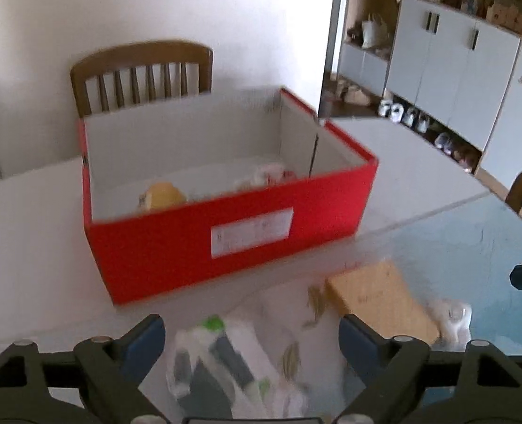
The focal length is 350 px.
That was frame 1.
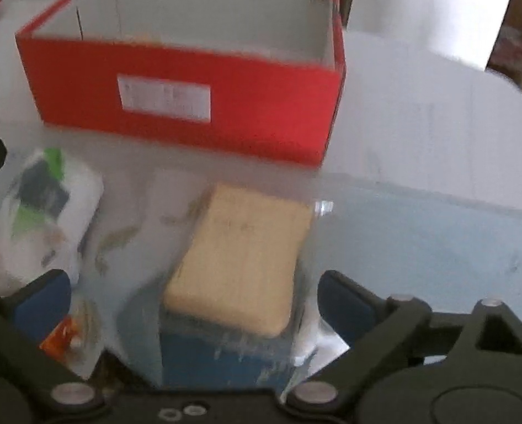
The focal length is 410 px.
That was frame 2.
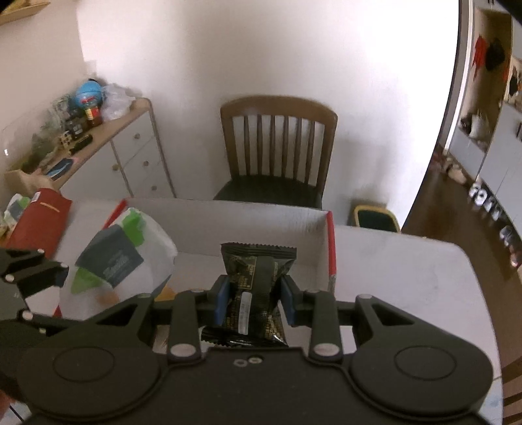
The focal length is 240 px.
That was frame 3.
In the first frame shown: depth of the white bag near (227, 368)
about 22.2 centimeters
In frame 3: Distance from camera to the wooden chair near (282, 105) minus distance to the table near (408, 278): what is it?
about 52.9 centimeters
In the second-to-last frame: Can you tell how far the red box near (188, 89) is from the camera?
about 30.8 centimeters
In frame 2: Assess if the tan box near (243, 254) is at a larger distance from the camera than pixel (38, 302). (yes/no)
yes
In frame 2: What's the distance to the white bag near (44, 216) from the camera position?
about 24.0 centimeters
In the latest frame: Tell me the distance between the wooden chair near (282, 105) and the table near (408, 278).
about 75.8 centimeters
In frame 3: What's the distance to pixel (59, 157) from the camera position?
about 63.4 centimeters
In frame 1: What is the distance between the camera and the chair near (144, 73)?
about 104.0 centimeters
